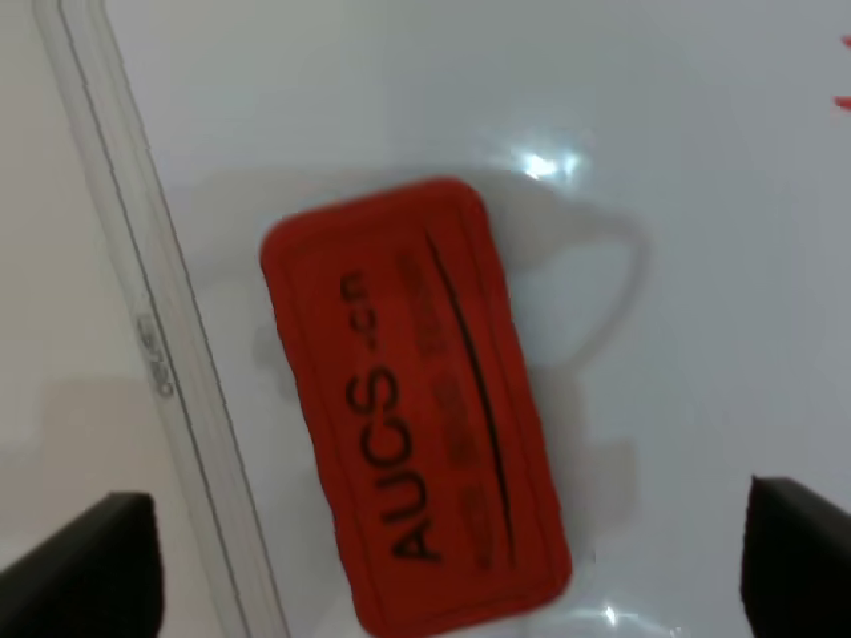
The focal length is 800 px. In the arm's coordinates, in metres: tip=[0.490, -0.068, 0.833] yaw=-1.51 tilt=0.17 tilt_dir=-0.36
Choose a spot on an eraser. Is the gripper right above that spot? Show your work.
Eraser: pixel (414, 414)
Where the gripper would land: (419, 375)
Gap right in the image ≈ -0.002 m
Gap up in the image ≈ -0.009 m
Image right, in the arm's axes = (cos(yaw), sin(yaw)) = (cos(-1.51), sin(-1.51)) = (0.061, -0.998)
Image up, in the arm's axes = (-sin(yaw), cos(yaw)) = (0.998, 0.061)
Move = gap right · image right + gap up · image up = -0.002 · (0.061, -0.998) + (-0.009) · (0.998, 0.061) = (-0.009, 0.001) m
New position = tip + move = (0.490, -0.068) + (-0.009, 0.001) = (0.481, -0.067) m
Length of the move = √((-0.009)² + 0.001²) = 0.009 m
Lined up (within 0.02 m)? 0.009 < 0.02, so yes
